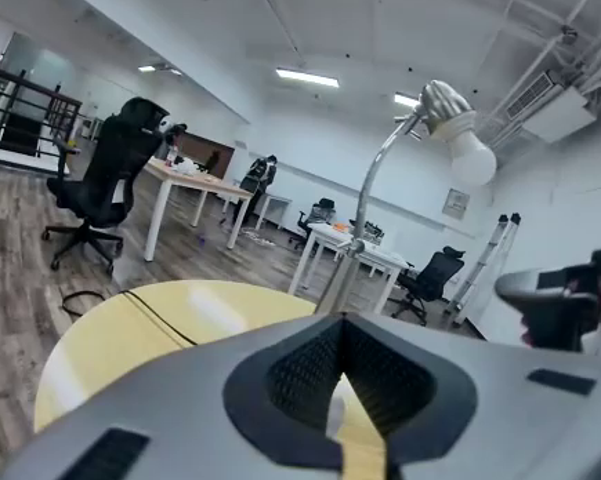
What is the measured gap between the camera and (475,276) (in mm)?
2592

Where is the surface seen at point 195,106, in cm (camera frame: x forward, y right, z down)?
(562.2, -349.0, -403.5)

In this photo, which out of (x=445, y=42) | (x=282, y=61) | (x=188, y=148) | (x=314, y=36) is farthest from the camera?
(x=188, y=148)

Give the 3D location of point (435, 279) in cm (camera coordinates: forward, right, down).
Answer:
(240.0, 175.1, 57.4)

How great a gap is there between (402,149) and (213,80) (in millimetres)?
4122

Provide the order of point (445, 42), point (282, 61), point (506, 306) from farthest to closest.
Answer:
1. point (282, 61)
2. point (506, 306)
3. point (445, 42)

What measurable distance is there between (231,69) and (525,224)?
600.2 cm

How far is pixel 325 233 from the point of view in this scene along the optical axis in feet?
5.626

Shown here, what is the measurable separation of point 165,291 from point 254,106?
5.470 meters

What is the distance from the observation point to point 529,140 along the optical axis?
184.1cm

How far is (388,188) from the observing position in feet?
12.678

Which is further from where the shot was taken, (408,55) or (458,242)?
(458,242)

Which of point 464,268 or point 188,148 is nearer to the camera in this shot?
point 464,268

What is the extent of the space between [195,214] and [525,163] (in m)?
5.274

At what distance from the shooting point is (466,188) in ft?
10.691

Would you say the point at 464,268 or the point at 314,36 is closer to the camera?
the point at 314,36

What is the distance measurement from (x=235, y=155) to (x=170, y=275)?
14.263 feet

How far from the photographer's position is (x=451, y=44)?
147.1cm

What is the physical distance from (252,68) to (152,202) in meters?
3.549

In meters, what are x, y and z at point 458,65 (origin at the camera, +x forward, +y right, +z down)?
(1.698, 2.049, -2.339)

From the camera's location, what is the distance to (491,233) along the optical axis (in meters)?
2.813

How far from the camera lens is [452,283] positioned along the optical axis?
341.9 centimetres

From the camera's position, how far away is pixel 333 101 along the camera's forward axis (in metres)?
4.047
